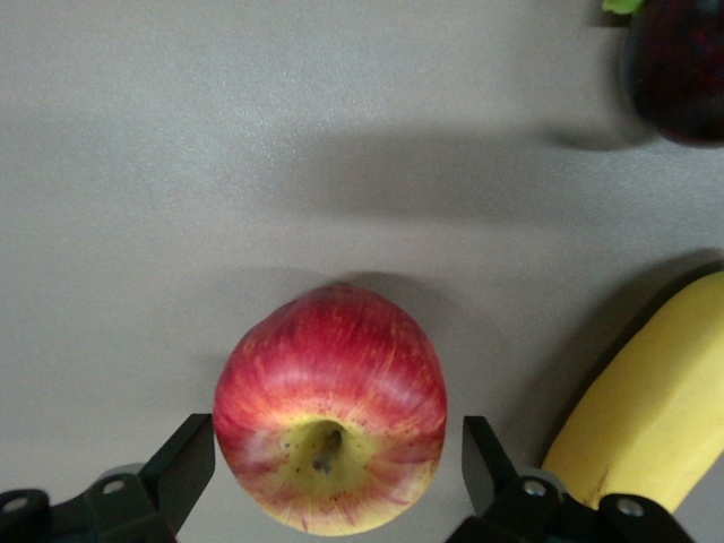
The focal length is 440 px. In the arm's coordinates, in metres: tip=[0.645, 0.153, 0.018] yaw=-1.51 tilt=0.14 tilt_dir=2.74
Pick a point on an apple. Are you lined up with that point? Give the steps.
Apple: pixel (330, 401)
Spot straight below the gripper: (338, 442)
Gap right in the image: about 0.004 m
Gap up in the image: about 0.040 m
Image right, in the arm's axes = (cos(yaw), sin(yaw)) = (cos(-1.51), sin(-1.51)) = (0.061, -0.998)
Image up, in the arm's axes = (-sin(yaw), cos(yaw)) = (0.998, 0.061)
Move = gap right * image right + gap up * image up = 0.004 * (0.061, -0.998) + 0.040 * (0.998, 0.061) = (0.040, -0.002) m
New position = tip + move = (0.645, 0.153) + (0.040, -0.002) = (0.685, 0.151) m
Distance to move = sqrt(0.040^2 + (-0.002)^2) = 0.040 m
Lined up (within 0.02 m)? 0.040 >= 0.02, so no
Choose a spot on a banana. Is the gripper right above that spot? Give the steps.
Banana: pixel (641, 434)
Spot straight below the gripper: (338, 442)
Gap right in the image: about 0.102 m
Gap up in the image: about 0.013 m
Image right, in the arm's axes = (cos(yaw), sin(yaw)) = (cos(-1.51), sin(-1.51)) = (0.061, -0.998)
Image up, in the arm's axes = (-sin(yaw), cos(yaw)) = (0.998, 0.061)
Move = gap right * image right + gap up * image up = 0.102 * (0.061, -0.998) + 0.013 * (0.998, 0.061) = (0.019, -0.101) m
New position = tip + move = (0.645, 0.153) + (0.019, -0.101) = (0.664, 0.052) m
Distance to move = sqrt(0.019^2 + (-0.101)^2) = 0.103 m
Lined up (within 0.02 m)? 0.103 >= 0.02, so no
